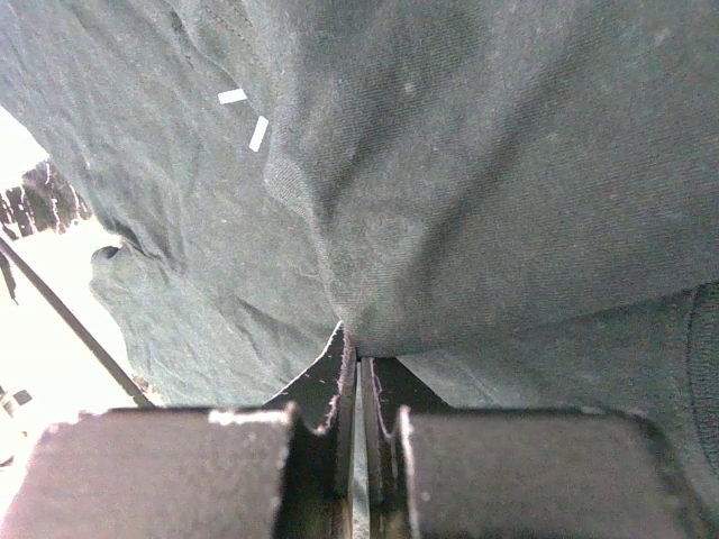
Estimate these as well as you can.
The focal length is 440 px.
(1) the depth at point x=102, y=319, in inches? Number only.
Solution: 14.3
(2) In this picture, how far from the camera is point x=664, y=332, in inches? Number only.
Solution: 4.1
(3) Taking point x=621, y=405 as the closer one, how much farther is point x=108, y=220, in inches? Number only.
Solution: 5.5
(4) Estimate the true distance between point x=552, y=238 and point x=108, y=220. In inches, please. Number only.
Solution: 9.9
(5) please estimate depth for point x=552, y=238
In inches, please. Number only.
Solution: 4.0
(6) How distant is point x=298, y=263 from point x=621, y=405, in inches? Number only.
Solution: 4.7
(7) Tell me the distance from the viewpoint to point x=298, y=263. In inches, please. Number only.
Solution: 6.9
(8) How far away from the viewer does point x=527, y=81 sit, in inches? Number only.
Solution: 3.8
